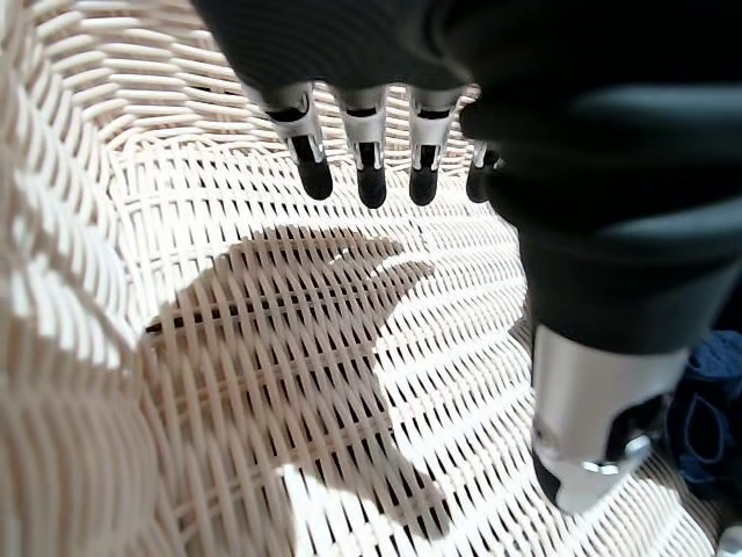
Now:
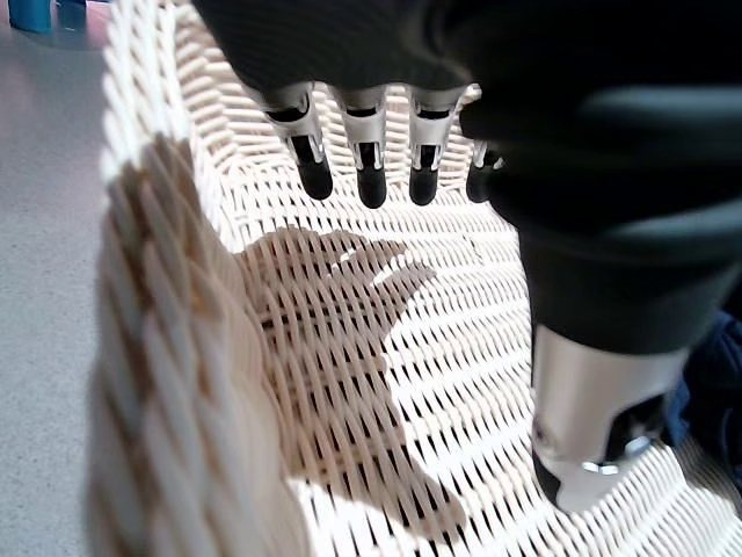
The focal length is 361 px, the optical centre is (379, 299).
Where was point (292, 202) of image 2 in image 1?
[212, 183]
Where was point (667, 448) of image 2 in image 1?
hidden
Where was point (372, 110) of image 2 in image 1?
on the gripper
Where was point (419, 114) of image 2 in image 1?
on the gripper
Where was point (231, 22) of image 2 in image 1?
on the gripper
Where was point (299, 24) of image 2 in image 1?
on the gripper
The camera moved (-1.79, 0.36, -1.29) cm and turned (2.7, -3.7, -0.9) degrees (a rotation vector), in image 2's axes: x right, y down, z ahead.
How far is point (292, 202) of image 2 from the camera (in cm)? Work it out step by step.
Same point in image 1: (212, 183)
Lens distortion: small
Corrected for the turn = (212, 183) rotated by (-2.7, 3.7, 0.9) degrees = (243, 202)
Disparity in x = 243 - 292 = -49 px
Pixels from centre = 243 - 379 = -136 px
Depth = (focal length * move right - pixels from centre * move ahead) / disparity = (361 * (-1.79) - (-136) * (-1.29)) / (-49) = (-646.19 - 175.44) / (-49) = -821.63 / (-49) = 16.8 cm
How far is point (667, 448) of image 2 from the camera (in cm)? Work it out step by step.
Same point in image 1: hidden, so can't triangulate
Depth ≈ 18.1 cm
